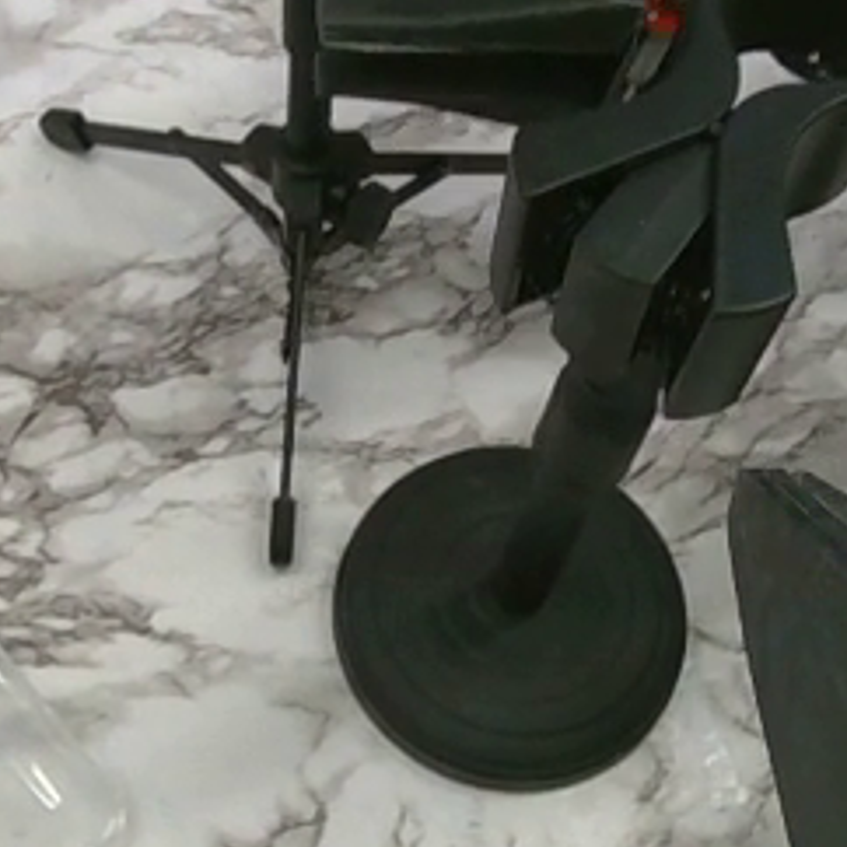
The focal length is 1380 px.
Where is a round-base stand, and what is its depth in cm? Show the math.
Position in the image: (505, 701)
Endpoints: (347, 548), (671, 698)
Apparent size = √((671 − 347)² + (698 − 548)²) = 357 px
True size ≈ 10.8 cm
Distance from the camera = focal length × true size / apparent size = 1380 × 10.8 / 357 = 41.7 cm
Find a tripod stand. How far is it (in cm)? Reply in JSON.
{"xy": [327, 204], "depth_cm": 44.7}
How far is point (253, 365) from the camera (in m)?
0.471
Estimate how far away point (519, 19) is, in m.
0.343
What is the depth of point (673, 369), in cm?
24.1
